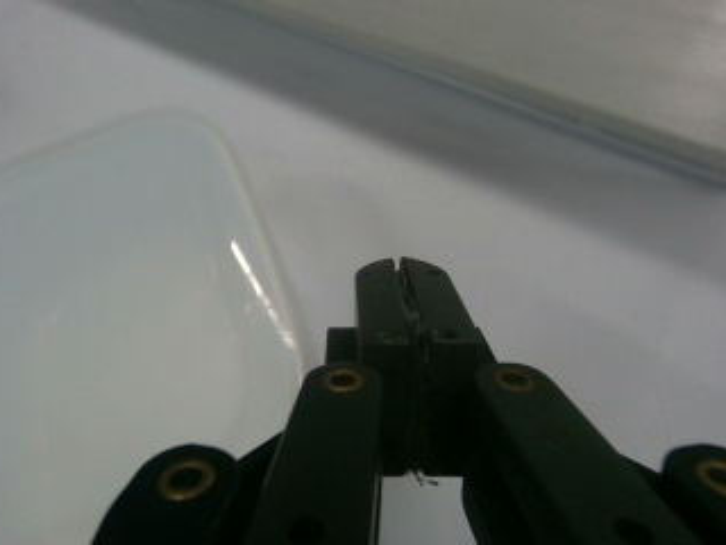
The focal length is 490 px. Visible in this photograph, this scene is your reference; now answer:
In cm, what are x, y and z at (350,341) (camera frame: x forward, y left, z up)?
(9.4, 0.2, -1.3)

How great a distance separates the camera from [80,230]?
0.707ft

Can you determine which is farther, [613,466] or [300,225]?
[300,225]

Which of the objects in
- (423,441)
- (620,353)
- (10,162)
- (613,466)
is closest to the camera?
(613,466)

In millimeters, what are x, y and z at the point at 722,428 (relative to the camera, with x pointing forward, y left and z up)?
(148, -107, -46)

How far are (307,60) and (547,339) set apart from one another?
180mm

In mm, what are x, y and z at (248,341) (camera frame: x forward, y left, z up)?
(180, 42, -25)

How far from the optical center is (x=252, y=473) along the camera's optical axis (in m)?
0.062

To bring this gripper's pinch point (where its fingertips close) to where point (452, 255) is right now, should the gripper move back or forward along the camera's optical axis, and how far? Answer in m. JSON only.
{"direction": "forward", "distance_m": 0.075}

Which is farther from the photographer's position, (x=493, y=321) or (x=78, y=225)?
(x=78, y=225)

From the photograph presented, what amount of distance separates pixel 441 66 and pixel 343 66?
2.05 inches

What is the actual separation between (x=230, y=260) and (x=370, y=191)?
2.52 inches

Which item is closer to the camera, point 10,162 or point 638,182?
point 638,182

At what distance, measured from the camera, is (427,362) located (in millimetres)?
80

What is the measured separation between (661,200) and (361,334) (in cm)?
15.8

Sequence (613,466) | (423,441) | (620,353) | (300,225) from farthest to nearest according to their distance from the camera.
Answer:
(300,225) > (620,353) > (423,441) > (613,466)

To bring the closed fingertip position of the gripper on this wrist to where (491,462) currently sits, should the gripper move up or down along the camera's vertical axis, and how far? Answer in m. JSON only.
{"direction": "down", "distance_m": 0.020}

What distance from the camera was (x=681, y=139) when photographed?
0.182m

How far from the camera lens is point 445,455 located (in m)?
0.080

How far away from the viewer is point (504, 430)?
63 mm

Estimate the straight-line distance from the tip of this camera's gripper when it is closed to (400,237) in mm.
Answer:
84

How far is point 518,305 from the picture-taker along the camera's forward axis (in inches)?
6.87

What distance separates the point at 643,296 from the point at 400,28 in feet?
0.520

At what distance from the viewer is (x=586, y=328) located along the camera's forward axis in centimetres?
16.8

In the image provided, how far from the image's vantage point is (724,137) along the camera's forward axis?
18.0 cm

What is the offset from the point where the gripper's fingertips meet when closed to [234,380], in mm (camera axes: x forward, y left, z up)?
(61, 52, -32)
